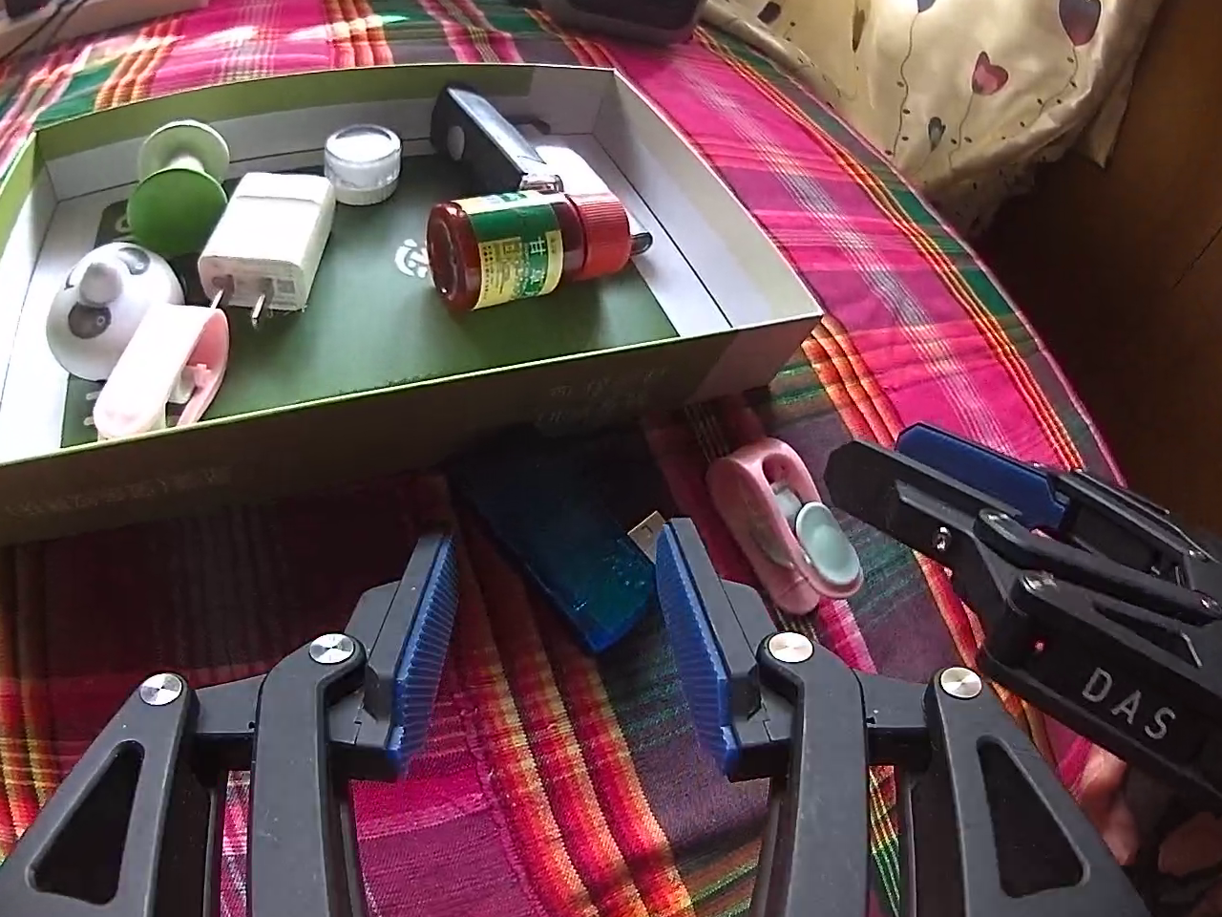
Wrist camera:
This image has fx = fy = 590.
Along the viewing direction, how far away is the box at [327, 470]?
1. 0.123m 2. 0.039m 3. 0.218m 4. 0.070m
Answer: 1.
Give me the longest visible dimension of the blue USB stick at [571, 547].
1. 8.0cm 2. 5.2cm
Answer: 2.
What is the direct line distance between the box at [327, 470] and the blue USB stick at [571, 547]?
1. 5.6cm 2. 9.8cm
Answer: 1.
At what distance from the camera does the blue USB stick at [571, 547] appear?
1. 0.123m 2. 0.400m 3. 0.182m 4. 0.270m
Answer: 1.
